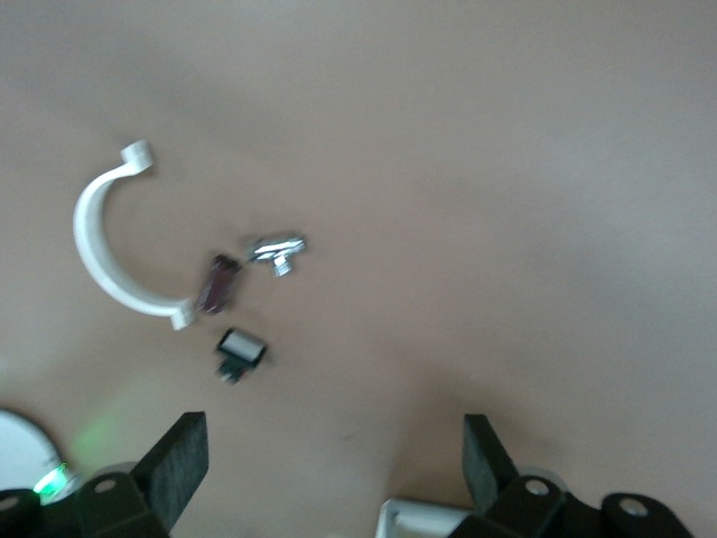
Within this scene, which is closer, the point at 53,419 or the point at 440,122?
the point at 440,122

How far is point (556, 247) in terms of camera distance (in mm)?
428

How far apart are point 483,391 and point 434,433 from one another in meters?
0.085

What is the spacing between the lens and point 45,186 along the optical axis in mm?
455

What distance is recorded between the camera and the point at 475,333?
47.4cm

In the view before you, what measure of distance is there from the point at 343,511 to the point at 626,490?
368 millimetres

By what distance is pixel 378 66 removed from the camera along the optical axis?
0.380 meters

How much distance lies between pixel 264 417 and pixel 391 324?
0.212 m

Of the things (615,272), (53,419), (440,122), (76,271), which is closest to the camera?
(440,122)

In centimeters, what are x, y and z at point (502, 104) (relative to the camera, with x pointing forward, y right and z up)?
(38.2, 12.4, 15.0)

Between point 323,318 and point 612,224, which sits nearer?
point 612,224

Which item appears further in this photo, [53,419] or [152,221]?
[53,419]

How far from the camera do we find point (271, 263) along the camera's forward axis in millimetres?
463

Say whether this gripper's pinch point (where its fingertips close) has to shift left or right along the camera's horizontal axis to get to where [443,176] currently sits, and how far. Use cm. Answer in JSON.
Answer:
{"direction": "right", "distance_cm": 8.7}

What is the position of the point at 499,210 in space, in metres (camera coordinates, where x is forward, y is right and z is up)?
(0.419, 0.132, 0.061)

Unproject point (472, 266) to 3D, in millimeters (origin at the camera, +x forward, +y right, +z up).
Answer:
(444, 113, 8)

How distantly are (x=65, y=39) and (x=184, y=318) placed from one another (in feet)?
0.946

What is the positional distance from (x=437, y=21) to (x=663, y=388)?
1.476ft

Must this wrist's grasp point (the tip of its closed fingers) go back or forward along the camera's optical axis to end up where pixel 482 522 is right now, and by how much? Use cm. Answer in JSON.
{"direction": "back", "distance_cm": 7.8}

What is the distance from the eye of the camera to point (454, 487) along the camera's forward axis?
1.851ft

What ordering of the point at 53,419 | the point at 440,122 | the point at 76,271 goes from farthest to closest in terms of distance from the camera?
the point at 53,419 → the point at 76,271 → the point at 440,122

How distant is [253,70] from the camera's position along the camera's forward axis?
0.391m

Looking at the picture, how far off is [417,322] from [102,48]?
40.4 cm

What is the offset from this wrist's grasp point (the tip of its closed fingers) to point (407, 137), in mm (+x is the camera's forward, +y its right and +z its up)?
(237, 52, 188)

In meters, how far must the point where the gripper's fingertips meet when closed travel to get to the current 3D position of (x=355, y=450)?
0.424

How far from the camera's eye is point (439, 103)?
0.387 m

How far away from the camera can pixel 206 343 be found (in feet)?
1.685
